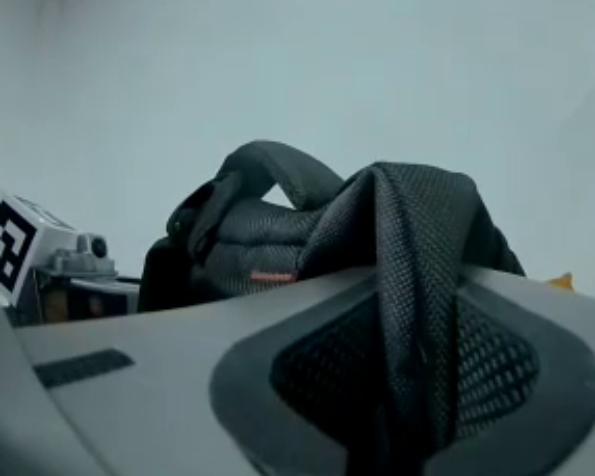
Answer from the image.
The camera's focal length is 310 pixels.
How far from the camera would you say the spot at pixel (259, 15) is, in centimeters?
99.8 cm
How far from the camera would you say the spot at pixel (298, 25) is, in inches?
37.1 in
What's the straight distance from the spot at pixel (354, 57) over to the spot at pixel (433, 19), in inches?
11.4 in
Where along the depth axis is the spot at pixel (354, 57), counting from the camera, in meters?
0.885 m
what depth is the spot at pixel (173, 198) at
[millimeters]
1315 mm
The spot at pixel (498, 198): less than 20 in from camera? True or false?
False
